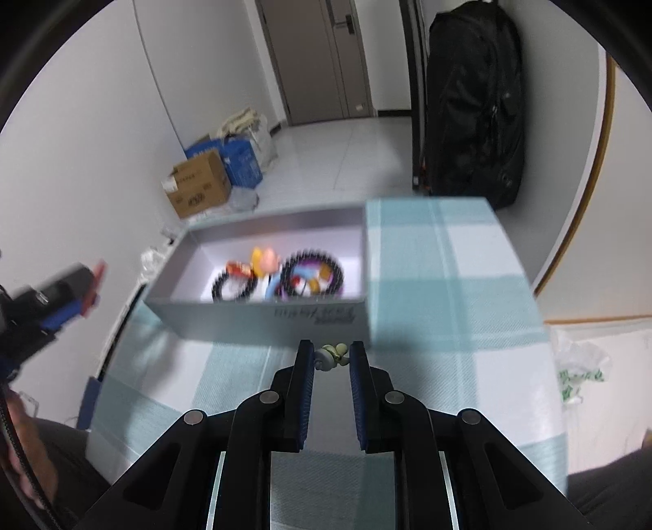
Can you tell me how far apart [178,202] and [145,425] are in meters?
1.064

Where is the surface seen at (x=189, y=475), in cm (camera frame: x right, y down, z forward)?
(-3.6, 4.9, 4.1)

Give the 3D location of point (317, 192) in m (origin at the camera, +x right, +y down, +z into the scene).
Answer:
(-0.075, -0.442, 1.169)

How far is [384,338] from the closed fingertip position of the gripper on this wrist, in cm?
6.5

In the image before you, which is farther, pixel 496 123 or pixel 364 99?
pixel 364 99

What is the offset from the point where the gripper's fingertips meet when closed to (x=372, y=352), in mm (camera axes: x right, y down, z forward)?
(28, 14, 47)

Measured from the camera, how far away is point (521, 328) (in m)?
0.157

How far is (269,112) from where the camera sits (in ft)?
6.294

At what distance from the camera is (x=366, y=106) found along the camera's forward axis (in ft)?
6.282

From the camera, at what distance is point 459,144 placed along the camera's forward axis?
34.2 centimetres

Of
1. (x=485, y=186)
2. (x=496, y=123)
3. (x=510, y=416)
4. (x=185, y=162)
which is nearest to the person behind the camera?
(x=510, y=416)

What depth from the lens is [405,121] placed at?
6.008ft

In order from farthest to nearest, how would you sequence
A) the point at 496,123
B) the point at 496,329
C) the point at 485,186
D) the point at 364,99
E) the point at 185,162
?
the point at 364,99, the point at 185,162, the point at 485,186, the point at 496,123, the point at 496,329

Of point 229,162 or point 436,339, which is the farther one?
point 229,162

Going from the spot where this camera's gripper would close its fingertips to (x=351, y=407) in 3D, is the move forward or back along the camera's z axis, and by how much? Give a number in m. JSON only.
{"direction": "forward", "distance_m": 0.024}

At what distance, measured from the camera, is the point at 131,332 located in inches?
8.89

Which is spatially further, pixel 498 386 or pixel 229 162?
pixel 229 162

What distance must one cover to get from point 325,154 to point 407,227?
1.451 metres

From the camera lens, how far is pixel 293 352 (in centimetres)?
18.7

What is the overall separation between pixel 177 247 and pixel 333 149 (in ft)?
5.202

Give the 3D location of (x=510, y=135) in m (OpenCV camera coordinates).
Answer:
(0.286, -0.237, 0.274)

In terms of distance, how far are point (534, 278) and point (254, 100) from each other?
2241mm

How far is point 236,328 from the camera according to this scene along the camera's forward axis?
0.173m

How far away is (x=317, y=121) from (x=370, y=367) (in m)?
2.590

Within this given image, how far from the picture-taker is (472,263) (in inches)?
8.23

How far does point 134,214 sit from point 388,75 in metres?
2.211

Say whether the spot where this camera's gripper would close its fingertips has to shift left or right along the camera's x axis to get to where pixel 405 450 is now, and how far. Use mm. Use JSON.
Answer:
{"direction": "right", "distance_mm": 18}
